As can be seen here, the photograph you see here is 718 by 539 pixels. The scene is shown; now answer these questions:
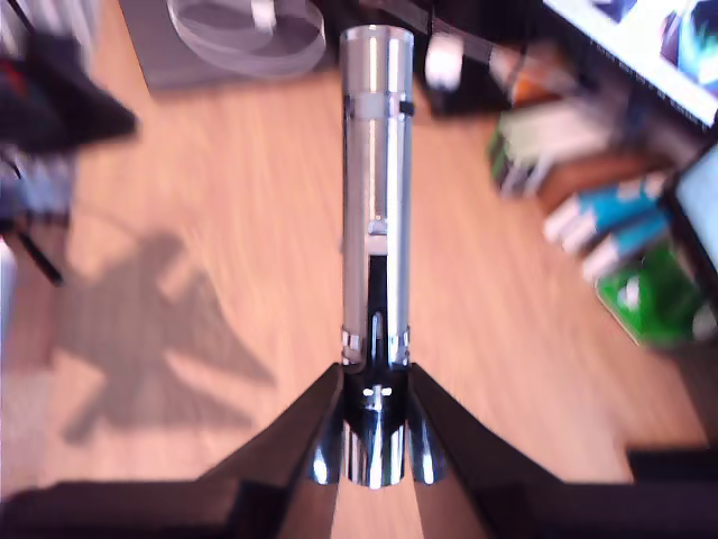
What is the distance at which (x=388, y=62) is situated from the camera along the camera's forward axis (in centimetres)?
11.4

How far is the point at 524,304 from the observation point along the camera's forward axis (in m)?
0.50

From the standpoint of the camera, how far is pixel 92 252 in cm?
44.6

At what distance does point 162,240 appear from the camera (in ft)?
1.52

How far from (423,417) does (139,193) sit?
1.513ft

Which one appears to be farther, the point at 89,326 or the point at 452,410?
the point at 89,326

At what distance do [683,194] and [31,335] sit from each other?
0.54 m

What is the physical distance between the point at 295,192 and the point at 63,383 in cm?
26.7

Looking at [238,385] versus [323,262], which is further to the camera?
[323,262]

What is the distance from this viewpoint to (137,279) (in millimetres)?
440

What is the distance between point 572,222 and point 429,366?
227 millimetres

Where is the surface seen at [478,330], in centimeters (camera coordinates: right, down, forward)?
(10.5, 5.7, 47.4)

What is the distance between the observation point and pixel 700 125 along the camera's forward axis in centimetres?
48.0

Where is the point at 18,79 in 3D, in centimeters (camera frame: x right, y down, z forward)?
(-16.4, -9.0, 24.1)

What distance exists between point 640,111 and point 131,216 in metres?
0.57

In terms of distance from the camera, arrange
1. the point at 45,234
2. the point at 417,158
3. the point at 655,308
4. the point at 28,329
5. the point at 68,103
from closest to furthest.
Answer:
1. the point at 68,103
2. the point at 28,329
3. the point at 45,234
4. the point at 655,308
5. the point at 417,158

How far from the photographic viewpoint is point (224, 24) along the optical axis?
638 millimetres

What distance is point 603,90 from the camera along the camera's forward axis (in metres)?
0.65

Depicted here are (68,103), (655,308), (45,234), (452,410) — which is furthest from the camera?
(655,308)

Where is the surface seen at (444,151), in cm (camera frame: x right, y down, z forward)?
(9.3, -14.0, 60.3)

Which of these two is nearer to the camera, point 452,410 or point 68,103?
point 452,410

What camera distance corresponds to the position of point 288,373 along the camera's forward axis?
416 mm

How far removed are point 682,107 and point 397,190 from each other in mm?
484
